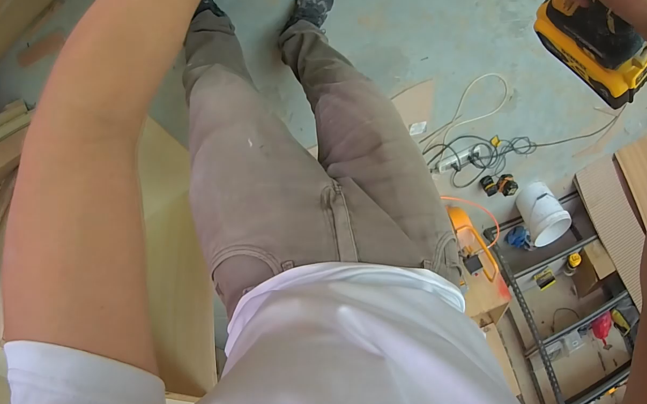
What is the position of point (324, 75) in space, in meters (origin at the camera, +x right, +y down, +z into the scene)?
(0.000, -0.277, 0.685)

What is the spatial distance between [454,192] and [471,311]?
2.100ft

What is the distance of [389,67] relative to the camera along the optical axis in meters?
1.099

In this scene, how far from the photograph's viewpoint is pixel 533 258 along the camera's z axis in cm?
215.5

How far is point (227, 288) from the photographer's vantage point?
42.4 centimetres

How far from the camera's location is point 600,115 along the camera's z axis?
1425 mm

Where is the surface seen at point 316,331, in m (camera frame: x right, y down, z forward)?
(-0.006, 0.106, 0.256)

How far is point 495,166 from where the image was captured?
1.560 metres

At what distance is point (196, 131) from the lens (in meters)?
0.518

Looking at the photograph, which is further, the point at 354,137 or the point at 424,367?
the point at 354,137

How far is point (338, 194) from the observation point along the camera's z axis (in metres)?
0.462

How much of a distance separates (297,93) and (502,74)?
85.6cm

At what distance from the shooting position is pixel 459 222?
1.570 m

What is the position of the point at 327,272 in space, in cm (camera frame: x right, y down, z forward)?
(0.5, 8.5, 39.5)

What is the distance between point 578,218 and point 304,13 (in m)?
2.402

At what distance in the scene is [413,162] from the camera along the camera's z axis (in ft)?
1.618

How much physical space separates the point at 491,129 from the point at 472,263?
2.260ft

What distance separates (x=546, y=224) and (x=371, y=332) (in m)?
1.793

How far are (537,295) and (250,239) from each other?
2294 mm
